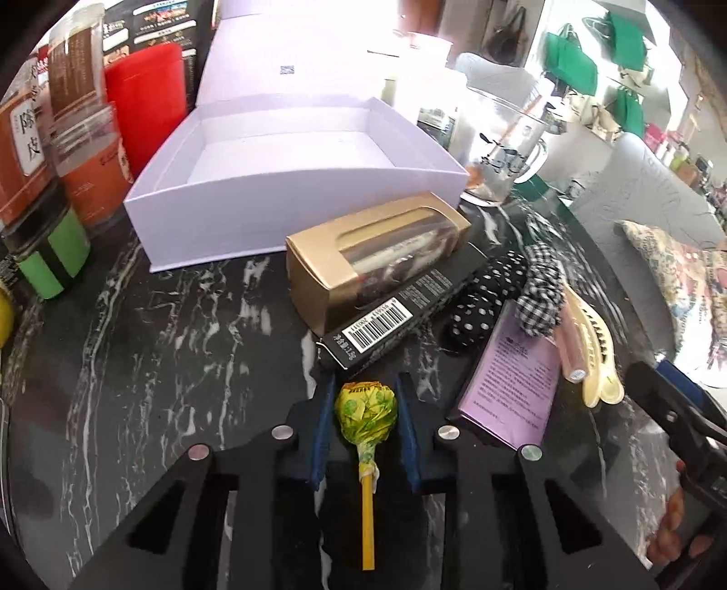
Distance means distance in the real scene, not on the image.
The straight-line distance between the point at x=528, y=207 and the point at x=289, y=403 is 32.7 cm.
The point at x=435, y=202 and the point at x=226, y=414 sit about 16.0 cm from each other.
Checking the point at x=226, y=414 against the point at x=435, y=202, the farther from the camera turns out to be the point at x=435, y=202.
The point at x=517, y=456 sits 6.4 cm from the camera.
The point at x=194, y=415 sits 10.8 cm from the camera.
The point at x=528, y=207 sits 27.8 cm from the camera.
